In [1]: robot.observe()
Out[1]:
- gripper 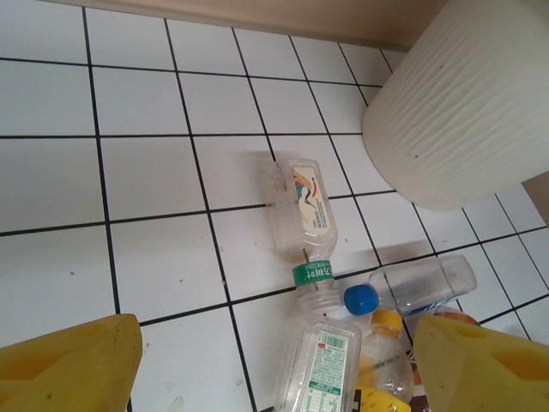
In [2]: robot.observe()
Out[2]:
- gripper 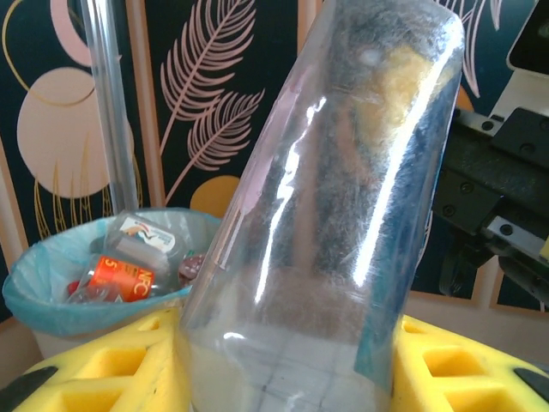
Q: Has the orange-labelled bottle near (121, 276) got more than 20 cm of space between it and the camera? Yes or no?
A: Yes.
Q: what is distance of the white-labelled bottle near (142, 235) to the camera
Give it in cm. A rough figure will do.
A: Approximately 48 cm.
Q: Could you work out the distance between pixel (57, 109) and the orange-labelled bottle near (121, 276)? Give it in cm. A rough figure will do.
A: Approximately 39 cm.
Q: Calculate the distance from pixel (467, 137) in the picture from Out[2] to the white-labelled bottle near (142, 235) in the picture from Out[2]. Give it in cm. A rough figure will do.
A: Approximately 42 cm.
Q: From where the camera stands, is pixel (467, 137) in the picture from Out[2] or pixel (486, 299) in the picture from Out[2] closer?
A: Pixel (467, 137) in the picture from Out[2].
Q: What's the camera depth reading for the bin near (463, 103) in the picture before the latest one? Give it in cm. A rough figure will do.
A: Approximately 37 cm.
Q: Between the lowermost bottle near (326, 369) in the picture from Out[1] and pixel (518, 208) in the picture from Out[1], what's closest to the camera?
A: The lowermost bottle near (326, 369) in the picture from Out[1].
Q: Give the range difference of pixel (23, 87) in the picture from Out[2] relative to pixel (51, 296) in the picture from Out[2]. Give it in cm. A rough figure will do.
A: Approximately 14 cm.
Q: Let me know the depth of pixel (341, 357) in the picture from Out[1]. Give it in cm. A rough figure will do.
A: Approximately 28 cm.
